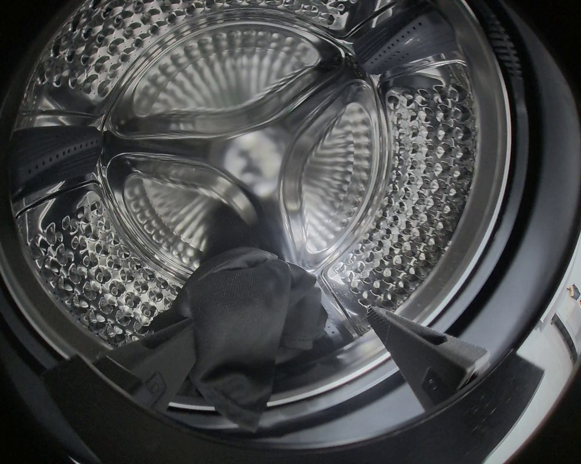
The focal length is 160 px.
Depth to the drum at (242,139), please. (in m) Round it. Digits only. 0.18
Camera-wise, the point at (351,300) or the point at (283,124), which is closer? point at (283,124)
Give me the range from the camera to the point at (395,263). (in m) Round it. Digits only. 0.22
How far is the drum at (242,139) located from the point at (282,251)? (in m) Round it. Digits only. 0.19
